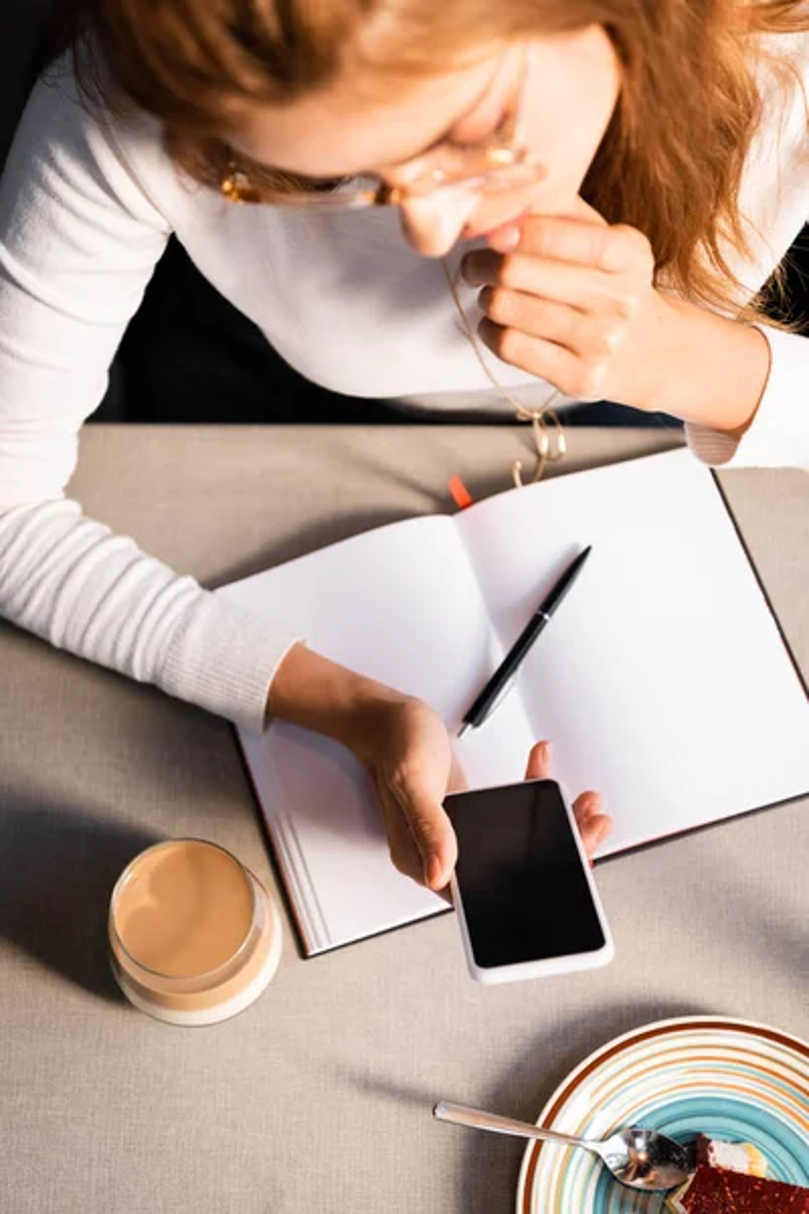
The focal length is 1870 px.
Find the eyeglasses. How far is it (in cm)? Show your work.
Pixel: (439, 172)
Endpoints: (229, 201), (528, 152)
Size in pixels = sqrt((528 - 229)^2 + (201 - 152)^2) = 303 px
Actual size: about 13.9 cm
Distance = focal length * actual size / size in pixels = 1870 * 13.9 / 303 = 85.8 cm
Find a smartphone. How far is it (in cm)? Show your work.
Pixel: (524, 885)
Endpoints: (498, 788), (549, 974)
Size in pixels = sqrt((549 - 498)^2 + (974 - 788)^2) = 193 px
Actual size: about 9.8 cm
Distance = focal length * actual size / size in pixels = 1870 * 9.8 / 193 = 95.0 cm
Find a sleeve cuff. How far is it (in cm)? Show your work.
Pixel: (227, 660)
Endpoints: (193, 610), (265, 723)
Size in pixels = sqrt((265 - 193)^2 + (723 - 610)^2) = 134 px
Actual size: about 7.6 cm
Distance = focal length * actual size / size in pixels = 1870 * 7.6 / 134 = 106.1 cm
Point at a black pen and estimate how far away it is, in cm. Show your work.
Pixel: (522, 646)
Endpoints: (462, 735), (589, 547)
Size in pixels = sqrt((589 - 462)^2 + (735 - 547)^2) = 227 px
Actual size: about 12.8 cm
Distance = focal length * actual size / size in pixels = 1870 * 12.8 / 227 = 105.4 cm
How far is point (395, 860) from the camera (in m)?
1.00
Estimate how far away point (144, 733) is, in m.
1.06
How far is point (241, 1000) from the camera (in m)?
0.98
